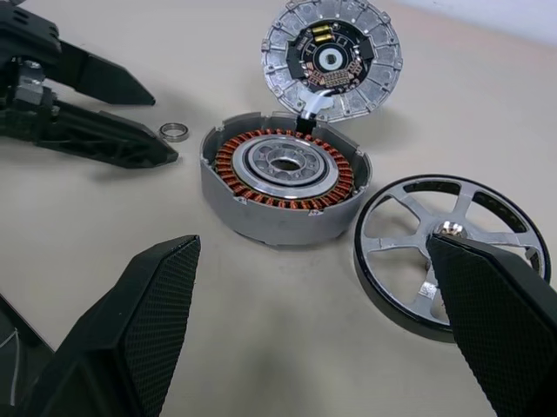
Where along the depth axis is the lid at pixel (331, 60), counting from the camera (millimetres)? 226
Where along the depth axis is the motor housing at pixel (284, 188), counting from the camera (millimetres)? 176
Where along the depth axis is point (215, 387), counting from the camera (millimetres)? 125
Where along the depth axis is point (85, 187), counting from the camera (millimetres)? 190
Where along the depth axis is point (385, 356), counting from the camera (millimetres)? 142
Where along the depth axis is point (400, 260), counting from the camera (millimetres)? 177
